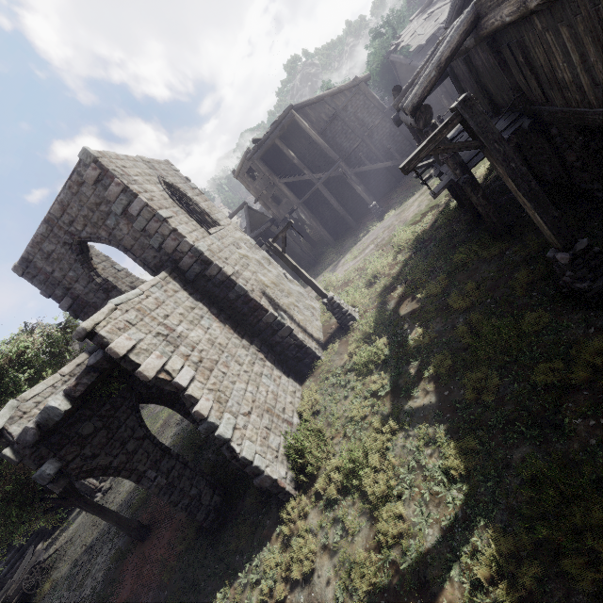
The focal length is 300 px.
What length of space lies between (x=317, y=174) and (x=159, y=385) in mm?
21497

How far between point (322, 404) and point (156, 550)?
318 inches

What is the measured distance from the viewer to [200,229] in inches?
494

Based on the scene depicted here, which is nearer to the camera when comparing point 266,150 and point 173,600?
point 173,600

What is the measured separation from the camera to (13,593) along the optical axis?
51.2ft

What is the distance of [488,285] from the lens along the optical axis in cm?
891

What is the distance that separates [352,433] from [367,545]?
2.89 metres

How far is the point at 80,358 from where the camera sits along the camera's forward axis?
983 centimetres

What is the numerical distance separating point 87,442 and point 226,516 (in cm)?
477

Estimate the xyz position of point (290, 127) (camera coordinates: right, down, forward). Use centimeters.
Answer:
(-92, -1468, 2547)

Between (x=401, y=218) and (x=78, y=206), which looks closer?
(x=78, y=206)

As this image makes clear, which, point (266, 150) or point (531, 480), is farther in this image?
point (266, 150)

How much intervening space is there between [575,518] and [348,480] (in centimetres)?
472

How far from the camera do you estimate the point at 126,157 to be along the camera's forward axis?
12.1m

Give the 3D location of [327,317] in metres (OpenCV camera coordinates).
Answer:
(1.35, 0.86, 15.70)

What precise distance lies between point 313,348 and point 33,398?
899cm

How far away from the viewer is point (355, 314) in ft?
44.9

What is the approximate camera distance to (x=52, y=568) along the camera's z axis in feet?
56.1

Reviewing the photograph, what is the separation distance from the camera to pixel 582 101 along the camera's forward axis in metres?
6.03

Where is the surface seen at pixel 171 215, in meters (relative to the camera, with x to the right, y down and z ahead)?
(-4.87, -3.22, 11.25)

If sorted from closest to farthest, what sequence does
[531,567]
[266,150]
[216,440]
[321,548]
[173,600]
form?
[531,567] < [321,548] < [216,440] < [173,600] < [266,150]

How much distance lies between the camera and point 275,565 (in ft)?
23.8

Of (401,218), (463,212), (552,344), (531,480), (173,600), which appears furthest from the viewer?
(401,218)
